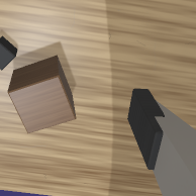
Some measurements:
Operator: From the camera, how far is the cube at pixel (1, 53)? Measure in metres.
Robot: 0.223 m
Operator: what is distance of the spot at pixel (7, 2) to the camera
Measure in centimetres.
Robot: 22.0 cm
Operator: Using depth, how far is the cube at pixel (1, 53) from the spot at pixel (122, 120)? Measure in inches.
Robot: 5.8 in
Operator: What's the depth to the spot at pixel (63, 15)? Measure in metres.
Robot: 0.235 m
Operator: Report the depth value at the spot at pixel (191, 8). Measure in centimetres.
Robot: 25.3 cm
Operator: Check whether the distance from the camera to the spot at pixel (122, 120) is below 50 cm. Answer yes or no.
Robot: yes
